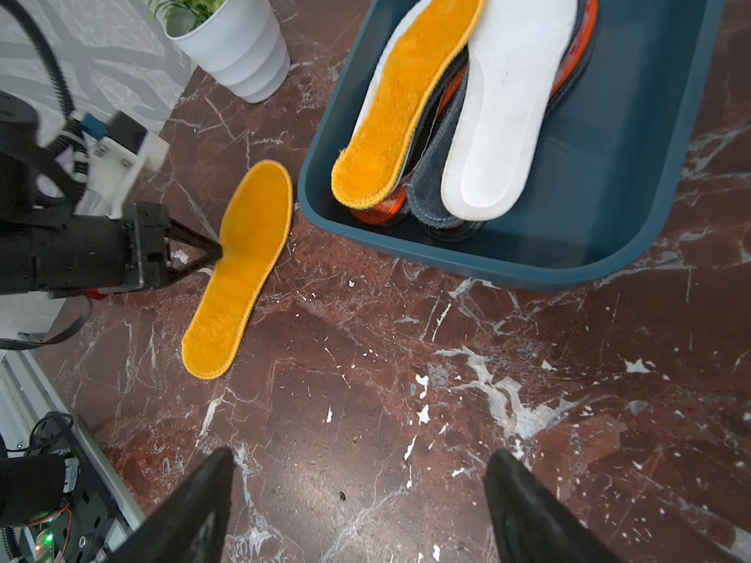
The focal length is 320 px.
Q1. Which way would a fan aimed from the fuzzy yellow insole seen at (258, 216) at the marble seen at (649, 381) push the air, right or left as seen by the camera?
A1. Right.

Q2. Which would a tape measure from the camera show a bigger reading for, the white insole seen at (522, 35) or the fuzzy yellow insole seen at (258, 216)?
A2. The fuzzy yellow insole.

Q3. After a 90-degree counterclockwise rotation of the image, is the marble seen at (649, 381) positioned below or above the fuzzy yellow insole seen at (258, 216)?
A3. Above.

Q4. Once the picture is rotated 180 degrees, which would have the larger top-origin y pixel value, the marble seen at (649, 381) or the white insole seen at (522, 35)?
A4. The white insole.

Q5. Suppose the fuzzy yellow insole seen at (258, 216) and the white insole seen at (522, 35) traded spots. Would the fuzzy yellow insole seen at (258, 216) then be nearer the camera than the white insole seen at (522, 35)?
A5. Yes.

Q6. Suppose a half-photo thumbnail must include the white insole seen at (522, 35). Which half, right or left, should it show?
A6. Right.

